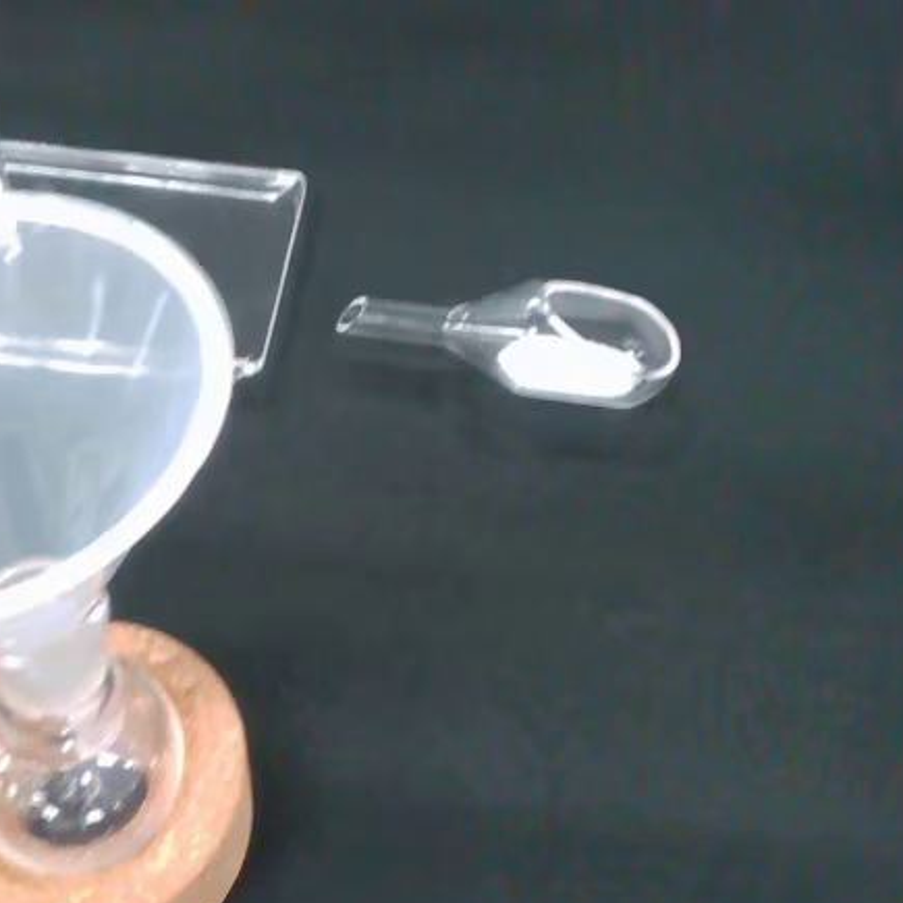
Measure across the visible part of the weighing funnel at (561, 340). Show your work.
Real span ≈ 10.8 cm
Endpoints: (346, 310), (678, 357)
Apparent span = √((678 - 346)² + (357 - 310)²) = 335 px
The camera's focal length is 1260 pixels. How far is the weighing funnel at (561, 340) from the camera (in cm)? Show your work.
Distance = focal length × real span / apparent span = 1260 × 10.8 / 335 = 40.6 cm
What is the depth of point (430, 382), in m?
0.406
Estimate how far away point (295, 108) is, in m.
0.490
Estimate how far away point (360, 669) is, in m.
0.345
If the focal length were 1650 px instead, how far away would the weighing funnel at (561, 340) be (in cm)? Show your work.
Distance = focal length × real span / apparent span = 1650 × 10.8 / 335 = 53.2 cm
